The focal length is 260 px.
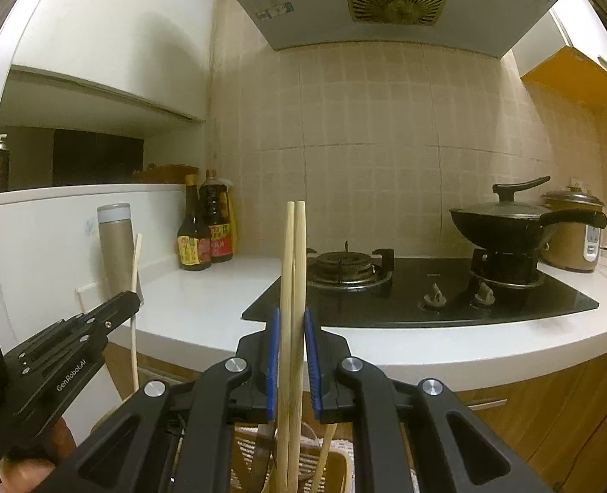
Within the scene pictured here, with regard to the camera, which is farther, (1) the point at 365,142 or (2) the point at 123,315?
(1) the point at 365,142

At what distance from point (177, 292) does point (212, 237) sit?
24.8 centimetres

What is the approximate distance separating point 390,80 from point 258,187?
0.60 meters

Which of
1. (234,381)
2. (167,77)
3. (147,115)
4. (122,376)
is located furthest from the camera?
(147,115)

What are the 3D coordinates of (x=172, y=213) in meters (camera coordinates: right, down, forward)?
(-0.388, -0.099, 0.709)

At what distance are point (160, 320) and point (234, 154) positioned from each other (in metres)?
0.67

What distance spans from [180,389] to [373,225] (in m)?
0.81

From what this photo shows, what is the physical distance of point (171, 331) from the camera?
350mm

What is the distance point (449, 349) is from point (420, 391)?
0.27 m

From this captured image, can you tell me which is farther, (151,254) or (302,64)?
(302,64)

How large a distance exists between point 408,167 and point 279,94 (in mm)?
503

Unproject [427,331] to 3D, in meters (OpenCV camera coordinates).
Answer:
(0.177, 0.119, 0.329)

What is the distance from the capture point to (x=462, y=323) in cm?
32.7

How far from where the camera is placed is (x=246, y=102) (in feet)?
2.72

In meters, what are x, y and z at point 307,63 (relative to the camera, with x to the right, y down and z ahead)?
(0.023, -0.647, 0.760)

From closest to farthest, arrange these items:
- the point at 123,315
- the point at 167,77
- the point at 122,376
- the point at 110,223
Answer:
the point at 123,315
the point at 110,223
the point at 122,376
the point at 167,77

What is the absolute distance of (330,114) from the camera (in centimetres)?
78.5

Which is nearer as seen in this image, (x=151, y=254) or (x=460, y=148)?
(x=151, y=254)

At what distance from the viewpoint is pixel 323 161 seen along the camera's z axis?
821 millimetres

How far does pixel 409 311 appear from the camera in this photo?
1.270 feet

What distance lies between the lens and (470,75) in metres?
0.65

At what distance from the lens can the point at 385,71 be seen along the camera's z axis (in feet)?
2.34

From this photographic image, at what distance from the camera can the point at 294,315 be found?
0.12 metres
